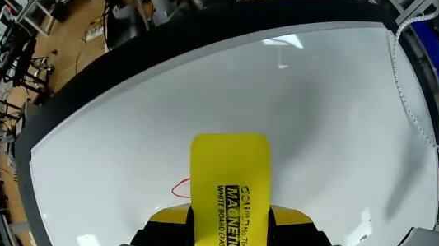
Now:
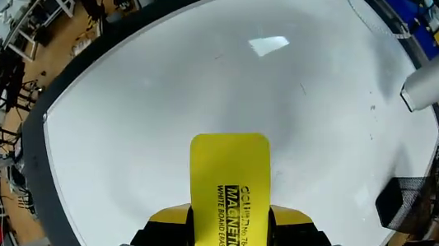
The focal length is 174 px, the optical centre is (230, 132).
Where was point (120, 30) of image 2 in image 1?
[88, 82]
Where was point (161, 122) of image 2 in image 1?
[123, 230]
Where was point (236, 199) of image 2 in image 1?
moved
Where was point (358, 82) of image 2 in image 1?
[361, 212]
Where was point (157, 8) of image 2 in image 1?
[129, 58]
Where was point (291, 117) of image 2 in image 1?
out of view
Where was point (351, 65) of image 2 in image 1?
[363, 189]
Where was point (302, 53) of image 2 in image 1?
[302, 181]
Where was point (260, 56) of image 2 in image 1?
hidden
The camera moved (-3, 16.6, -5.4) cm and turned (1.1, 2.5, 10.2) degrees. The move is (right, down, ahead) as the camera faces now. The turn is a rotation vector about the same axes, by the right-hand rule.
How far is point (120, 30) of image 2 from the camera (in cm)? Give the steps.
Match in image 1: (88, 82)
Lens distortion: too large to triangulate
Depth by eye ≈ 24.3 cm
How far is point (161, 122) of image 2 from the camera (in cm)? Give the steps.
Match in image 1: (123, 230)
Lens distortion: too large to triangulate
Depth by eye ≈ 21.2 cm
